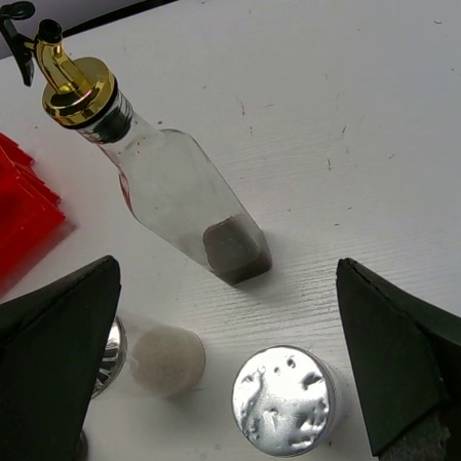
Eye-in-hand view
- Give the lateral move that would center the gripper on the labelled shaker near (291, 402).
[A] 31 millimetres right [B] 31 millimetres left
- [A] 31 millimetres right
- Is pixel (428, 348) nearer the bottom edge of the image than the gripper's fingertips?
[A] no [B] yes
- [B] yes
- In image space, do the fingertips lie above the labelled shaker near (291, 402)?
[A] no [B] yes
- [B] yes
